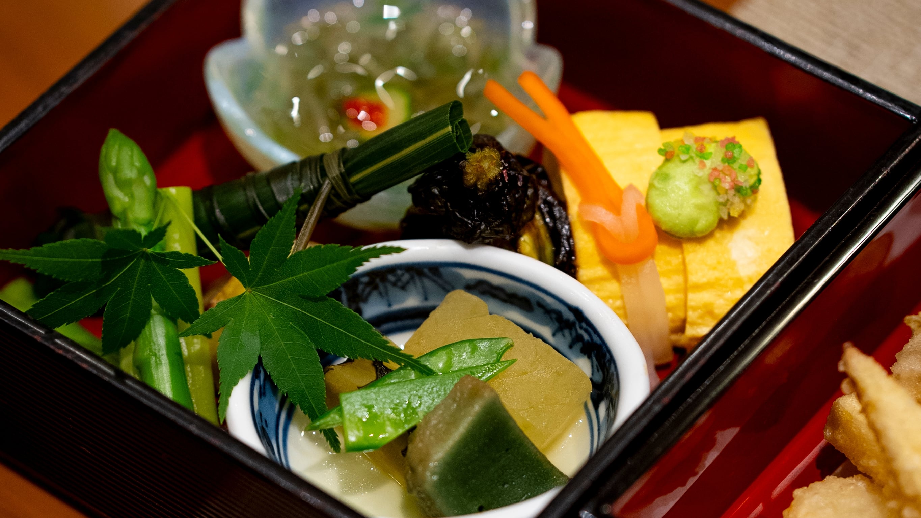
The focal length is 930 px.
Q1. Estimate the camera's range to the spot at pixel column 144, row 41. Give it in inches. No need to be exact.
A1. 9

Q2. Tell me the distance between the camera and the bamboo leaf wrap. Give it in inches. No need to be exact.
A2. 8

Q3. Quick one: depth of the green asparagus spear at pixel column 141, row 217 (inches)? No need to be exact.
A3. 8

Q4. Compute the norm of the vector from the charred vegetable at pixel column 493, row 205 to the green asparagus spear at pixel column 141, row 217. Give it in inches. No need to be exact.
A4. 3

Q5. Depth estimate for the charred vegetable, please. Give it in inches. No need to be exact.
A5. 8

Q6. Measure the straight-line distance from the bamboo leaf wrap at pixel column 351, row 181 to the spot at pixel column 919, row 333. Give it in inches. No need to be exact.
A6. 5

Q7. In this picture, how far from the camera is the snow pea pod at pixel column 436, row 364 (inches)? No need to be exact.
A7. 7

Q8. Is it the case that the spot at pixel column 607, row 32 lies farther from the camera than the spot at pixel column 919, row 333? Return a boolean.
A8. True

